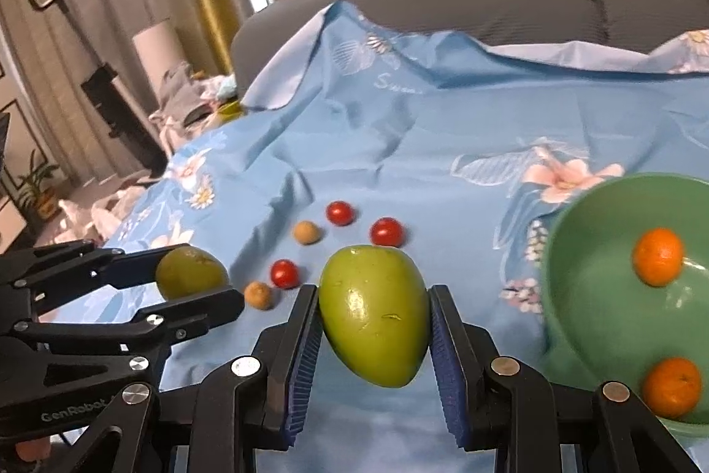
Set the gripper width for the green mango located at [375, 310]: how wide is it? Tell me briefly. roughly 3.2 centimetres
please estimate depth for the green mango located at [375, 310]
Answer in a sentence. It's about 10.0 centimetres away.
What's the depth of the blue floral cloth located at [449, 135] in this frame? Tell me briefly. About 48.2 centimetres from the camera.
